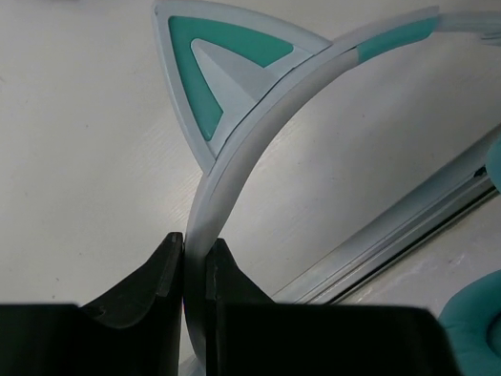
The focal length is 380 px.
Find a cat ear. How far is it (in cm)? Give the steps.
Position in the image: (225, 54)
Edges: (158, 1), (260, 100)
Apparent size = √((260 - 158)² + (100 - 1)²) = 142 px
True size ≈ 4.1 cm
Depth = focal length × true size / apparent size = 380 × 4.1 / 142 = 11.0 cm
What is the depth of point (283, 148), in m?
0.344
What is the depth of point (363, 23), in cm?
30.5
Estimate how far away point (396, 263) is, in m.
0.334
